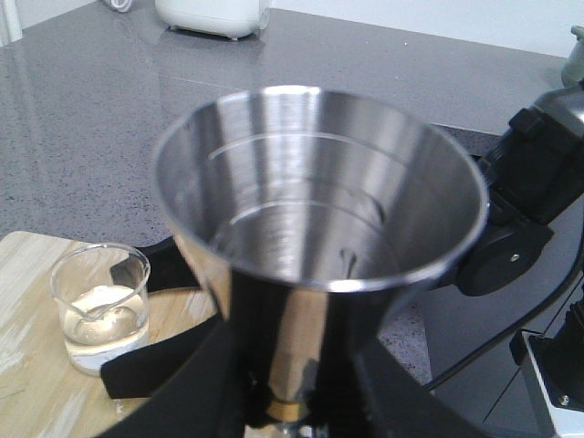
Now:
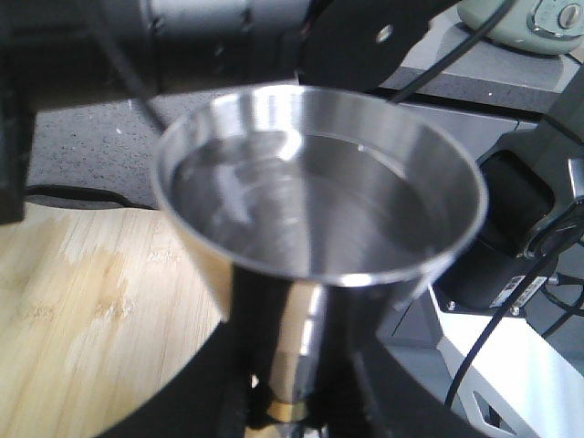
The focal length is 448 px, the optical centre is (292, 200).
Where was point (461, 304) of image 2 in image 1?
[574, 399]
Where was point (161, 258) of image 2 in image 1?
hidden
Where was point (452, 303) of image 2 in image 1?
[565, 397]
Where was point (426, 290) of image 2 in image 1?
[535, 379]
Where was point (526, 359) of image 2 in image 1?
out of view
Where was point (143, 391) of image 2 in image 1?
out of view
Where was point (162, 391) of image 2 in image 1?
on the gripper
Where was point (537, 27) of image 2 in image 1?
out of view
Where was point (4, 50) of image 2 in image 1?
hidden
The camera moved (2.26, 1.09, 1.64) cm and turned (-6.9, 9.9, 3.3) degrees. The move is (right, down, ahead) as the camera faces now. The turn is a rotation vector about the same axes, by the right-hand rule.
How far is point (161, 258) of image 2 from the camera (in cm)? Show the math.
Same point in image 1: hidden, so can't triangulate
Depth ≈ 29.4 cm
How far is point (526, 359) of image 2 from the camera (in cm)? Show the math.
Same point in image 1: out of view, so can't triangulate
Depth ≈ 45.2 cm
